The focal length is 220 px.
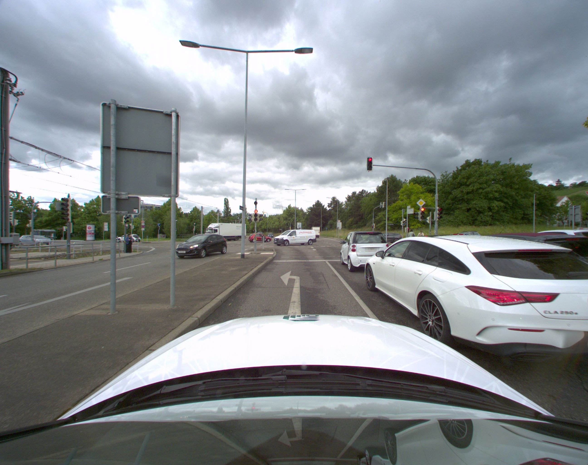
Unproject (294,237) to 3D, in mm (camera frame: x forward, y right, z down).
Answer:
(25734, -383, 736)

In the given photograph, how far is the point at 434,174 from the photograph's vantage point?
15507 millimetres

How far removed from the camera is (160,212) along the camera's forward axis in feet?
215

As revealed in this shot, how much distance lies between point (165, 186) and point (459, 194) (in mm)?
62698

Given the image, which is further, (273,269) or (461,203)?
(461,203)

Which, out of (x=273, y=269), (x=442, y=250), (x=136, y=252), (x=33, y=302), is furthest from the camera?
(x=136, y=252)

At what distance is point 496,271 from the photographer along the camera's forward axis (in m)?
2.34

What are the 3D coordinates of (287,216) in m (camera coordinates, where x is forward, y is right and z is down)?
(69.38, -3.45, -4.55)

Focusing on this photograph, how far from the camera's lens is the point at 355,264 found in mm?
8121

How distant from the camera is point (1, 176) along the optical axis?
8.80m

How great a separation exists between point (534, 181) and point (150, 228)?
94.6 meters

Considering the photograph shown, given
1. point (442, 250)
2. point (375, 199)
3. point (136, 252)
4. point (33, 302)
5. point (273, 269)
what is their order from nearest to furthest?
point (442, 250) → point (33, 302) → point (273, 269) → point (136, 252) → point (375, 199)

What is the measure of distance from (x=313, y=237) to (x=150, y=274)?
20350 millimetres

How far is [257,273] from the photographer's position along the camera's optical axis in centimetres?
791

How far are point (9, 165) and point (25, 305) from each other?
8493 millimetres

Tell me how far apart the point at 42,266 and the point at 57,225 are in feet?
239

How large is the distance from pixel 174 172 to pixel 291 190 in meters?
47.2

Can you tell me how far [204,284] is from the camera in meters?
5.92

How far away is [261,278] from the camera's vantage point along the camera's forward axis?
7189mm

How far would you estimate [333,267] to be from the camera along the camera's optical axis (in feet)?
30.7

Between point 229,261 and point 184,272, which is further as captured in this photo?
point 229,261

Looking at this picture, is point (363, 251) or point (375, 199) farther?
point (375, 199)

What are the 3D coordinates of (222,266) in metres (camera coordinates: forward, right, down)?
(8.94, -3.06, 1.43)
